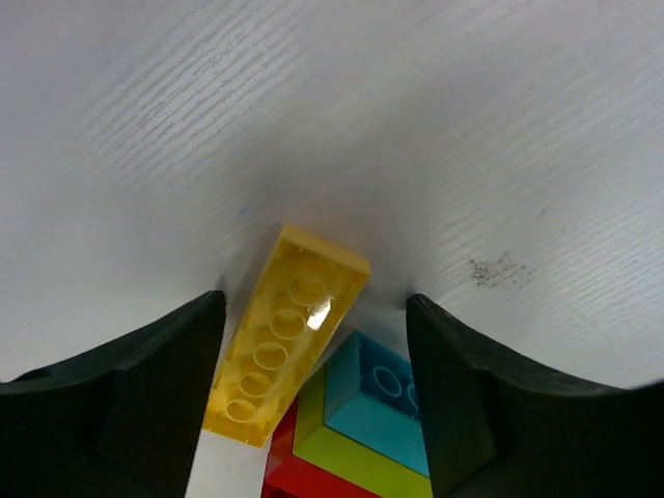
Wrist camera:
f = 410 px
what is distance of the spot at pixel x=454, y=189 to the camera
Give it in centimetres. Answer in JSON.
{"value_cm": 12.6}
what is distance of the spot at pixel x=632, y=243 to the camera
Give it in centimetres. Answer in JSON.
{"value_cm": 13.2}
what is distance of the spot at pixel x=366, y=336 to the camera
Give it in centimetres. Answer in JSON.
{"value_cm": 15.3}
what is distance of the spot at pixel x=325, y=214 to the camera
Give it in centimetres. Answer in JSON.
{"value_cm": 13.0}
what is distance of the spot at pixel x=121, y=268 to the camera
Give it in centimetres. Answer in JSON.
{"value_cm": 14.2}
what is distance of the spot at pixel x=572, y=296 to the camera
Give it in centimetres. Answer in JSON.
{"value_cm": 14.2}
